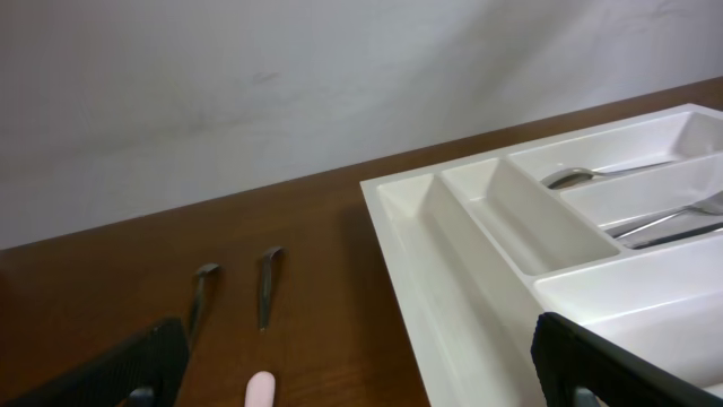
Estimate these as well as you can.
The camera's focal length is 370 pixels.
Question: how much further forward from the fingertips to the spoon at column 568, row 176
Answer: 35.2 centimetres

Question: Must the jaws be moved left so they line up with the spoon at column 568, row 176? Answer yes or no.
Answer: no

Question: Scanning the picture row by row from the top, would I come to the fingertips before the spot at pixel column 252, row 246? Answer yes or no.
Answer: no

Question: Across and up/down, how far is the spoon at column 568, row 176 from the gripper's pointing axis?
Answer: right by 25.5 centimetres, down by 9.7 centimetres

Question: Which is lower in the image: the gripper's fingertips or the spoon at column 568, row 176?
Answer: the gripper's fingertips

